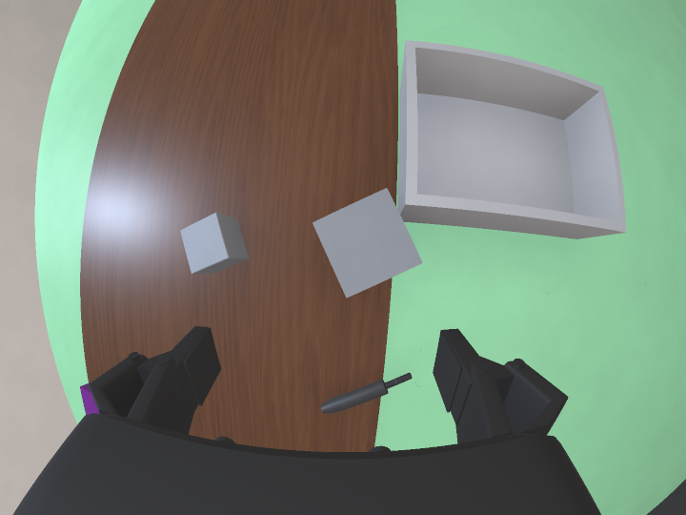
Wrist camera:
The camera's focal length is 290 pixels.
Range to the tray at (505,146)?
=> 0.134 metres
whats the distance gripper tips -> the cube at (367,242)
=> 0.052 metres
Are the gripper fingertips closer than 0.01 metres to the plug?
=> no
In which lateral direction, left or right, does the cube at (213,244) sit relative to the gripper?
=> left
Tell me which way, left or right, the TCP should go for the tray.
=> right
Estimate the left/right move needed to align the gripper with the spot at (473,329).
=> right: 0.075 metres
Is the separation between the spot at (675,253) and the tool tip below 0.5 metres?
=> yes
